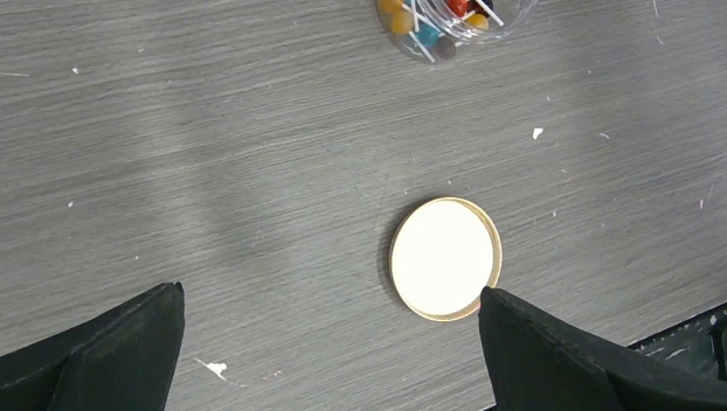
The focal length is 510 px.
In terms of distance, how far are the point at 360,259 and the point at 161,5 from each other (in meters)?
0.19

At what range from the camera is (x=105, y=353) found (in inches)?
3.76

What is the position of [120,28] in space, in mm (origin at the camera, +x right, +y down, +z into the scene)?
(-135, -99, 279)

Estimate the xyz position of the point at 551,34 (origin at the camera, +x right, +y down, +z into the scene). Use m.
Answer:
(0.138, -0.126, 0.388)

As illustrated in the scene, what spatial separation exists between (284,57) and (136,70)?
87 millimetres

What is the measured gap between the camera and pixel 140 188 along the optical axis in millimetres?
284

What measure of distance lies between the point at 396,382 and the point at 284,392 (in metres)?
0.08

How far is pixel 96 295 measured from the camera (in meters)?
0.28

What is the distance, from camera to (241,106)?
0.30m

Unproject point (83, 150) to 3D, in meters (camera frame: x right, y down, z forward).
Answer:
(-0.155, -0.031, 0.272)

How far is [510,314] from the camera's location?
0.12 meters

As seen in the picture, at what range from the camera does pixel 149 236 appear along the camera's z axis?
0.29 metres

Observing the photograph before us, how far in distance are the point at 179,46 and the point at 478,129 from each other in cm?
20.6

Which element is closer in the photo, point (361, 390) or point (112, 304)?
point (112, 304)

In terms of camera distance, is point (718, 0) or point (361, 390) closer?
point (361, 390)

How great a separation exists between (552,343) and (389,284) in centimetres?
24.6

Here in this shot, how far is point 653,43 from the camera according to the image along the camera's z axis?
42.6 centimetres

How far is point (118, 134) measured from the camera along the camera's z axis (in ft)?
0.92

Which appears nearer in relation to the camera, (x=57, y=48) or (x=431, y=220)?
(x=57, y=48)

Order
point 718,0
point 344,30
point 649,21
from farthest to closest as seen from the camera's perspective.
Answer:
point 718,0 → point 649,21 → point 344,30

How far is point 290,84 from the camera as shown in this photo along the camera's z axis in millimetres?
316

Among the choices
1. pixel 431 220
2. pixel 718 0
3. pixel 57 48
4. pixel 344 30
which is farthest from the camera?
pixel 718 0

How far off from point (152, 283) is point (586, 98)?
34.1cm
